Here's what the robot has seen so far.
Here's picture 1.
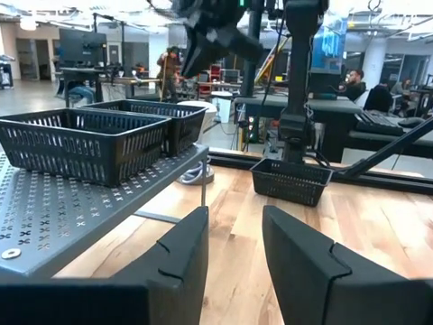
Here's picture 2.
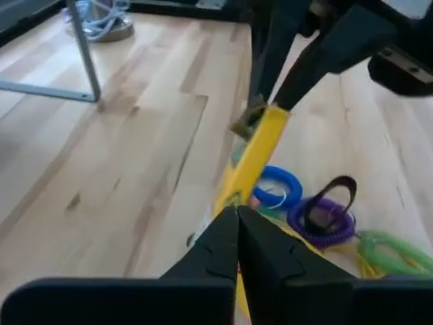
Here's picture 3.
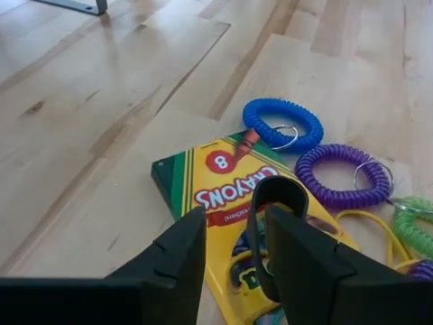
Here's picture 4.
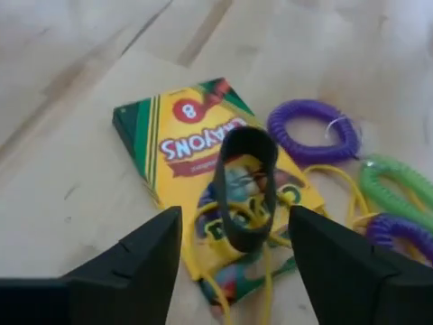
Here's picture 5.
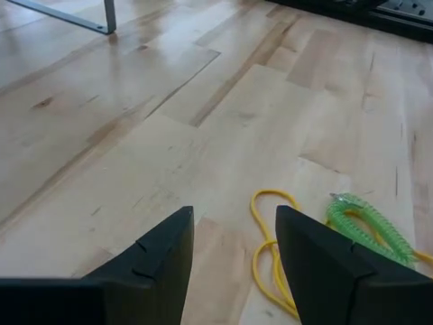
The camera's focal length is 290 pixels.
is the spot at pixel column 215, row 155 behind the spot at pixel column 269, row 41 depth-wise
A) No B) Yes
A
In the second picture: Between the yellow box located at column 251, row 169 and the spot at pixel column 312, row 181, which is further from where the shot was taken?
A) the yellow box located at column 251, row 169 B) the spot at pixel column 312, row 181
B
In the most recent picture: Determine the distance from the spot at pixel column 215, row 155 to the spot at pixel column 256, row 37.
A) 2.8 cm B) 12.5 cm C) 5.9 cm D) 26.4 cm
D
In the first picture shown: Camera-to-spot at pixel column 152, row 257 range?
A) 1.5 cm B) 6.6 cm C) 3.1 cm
B
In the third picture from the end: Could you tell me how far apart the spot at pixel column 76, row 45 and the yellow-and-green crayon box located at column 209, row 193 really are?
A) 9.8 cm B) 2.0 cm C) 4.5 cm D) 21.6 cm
D
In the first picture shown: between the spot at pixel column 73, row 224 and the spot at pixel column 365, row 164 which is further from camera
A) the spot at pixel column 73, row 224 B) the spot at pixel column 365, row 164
B
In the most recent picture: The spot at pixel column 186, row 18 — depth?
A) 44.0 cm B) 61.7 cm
A
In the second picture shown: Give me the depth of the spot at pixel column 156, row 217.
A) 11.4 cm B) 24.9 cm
B
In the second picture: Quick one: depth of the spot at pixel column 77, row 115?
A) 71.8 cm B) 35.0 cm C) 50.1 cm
B
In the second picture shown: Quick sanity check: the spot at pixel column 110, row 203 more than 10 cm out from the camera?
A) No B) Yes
B
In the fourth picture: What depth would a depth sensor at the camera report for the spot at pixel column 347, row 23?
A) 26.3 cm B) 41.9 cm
A
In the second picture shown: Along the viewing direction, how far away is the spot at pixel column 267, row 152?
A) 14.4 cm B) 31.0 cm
A
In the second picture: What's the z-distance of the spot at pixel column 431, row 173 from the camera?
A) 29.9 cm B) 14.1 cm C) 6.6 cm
A
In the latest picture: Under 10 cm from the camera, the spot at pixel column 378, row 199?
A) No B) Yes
A
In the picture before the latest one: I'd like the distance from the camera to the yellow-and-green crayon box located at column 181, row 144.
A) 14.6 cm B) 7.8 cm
A
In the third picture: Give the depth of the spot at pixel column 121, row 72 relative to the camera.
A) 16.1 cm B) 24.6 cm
B
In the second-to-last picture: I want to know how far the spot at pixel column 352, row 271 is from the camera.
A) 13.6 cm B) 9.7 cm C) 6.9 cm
C
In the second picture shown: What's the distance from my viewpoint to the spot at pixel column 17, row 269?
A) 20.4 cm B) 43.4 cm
A
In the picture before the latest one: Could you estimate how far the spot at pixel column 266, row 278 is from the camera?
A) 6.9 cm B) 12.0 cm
B
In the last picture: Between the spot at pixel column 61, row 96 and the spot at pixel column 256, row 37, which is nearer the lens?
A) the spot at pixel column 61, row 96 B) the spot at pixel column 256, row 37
A
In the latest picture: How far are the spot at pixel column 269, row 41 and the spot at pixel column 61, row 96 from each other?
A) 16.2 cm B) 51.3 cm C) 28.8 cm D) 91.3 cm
C
